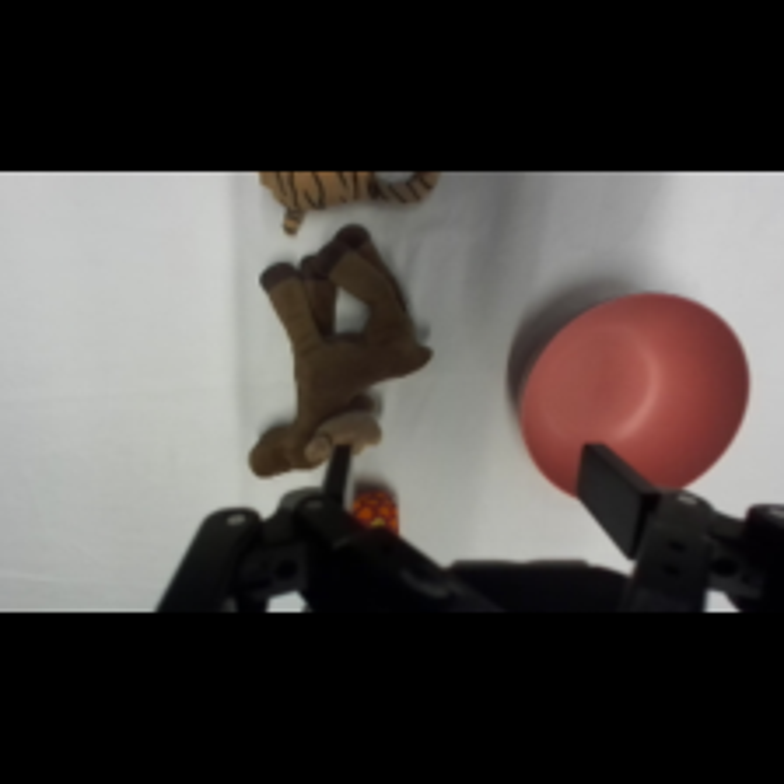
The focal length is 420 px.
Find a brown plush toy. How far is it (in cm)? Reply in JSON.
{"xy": [334, 372], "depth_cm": 33.8}
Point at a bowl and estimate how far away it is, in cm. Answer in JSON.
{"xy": [656, 379], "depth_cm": 37.9}
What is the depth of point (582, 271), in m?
0.360
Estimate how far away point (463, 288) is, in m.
0.366
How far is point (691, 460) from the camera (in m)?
0.367
